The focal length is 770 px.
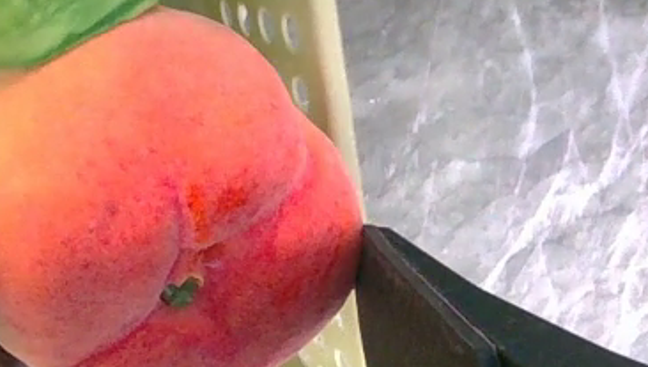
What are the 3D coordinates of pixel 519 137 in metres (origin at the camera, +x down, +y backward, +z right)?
(-0.017, -0.297, 0.070)

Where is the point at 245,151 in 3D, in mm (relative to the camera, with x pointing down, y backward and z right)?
(-5, -121, -13)

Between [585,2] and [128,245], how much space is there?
0.227m

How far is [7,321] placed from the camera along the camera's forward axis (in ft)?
0.381

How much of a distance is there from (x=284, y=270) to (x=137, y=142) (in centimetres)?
3.5

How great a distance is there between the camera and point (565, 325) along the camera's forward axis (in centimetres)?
33.5

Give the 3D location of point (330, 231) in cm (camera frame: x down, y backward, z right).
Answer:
(0.8, -13.7, 0.1)

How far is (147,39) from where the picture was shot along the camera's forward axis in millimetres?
122

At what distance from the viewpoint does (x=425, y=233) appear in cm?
29.5

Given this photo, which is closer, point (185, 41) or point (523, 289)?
point (185, 41)

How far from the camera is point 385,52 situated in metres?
0.266

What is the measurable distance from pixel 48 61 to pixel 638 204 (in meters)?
0.267

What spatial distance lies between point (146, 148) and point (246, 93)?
0.019 m

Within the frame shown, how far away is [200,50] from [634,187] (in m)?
0.246

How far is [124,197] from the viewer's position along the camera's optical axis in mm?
113

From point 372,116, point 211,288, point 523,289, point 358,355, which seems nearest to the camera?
point 211,288

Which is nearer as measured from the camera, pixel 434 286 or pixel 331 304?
pixel 434 286

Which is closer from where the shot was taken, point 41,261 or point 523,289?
point 41,261

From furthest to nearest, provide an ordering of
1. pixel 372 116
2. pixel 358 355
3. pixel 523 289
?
pixel 523 289, pixel 372 116, pixel 358 355

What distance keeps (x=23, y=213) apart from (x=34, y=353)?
0.026 m

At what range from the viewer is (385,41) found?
265 mm

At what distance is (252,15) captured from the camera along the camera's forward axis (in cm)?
19.6

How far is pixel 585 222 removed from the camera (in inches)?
12.66
